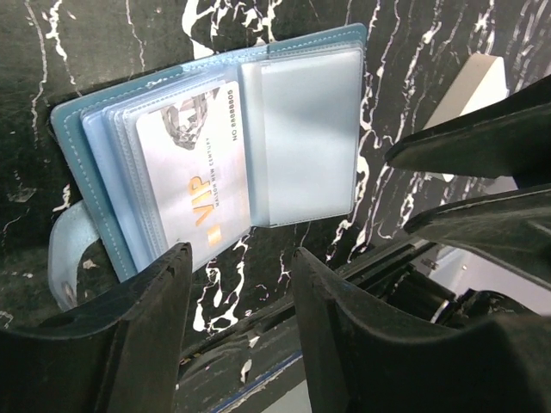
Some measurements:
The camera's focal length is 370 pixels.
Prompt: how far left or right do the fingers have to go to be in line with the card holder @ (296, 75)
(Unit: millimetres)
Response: 26 mm right or so.

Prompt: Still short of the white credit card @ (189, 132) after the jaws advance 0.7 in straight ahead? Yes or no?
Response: Yes

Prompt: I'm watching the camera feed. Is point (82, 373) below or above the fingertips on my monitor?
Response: In the frame, point (82, 373) is below the fingertips.

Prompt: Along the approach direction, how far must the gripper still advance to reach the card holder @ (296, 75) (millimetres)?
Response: Approximately 78 mm.

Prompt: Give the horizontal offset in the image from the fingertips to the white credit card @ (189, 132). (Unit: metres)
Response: About 0.022 m left, I think.

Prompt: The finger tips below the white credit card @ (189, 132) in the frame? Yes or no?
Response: Yes.

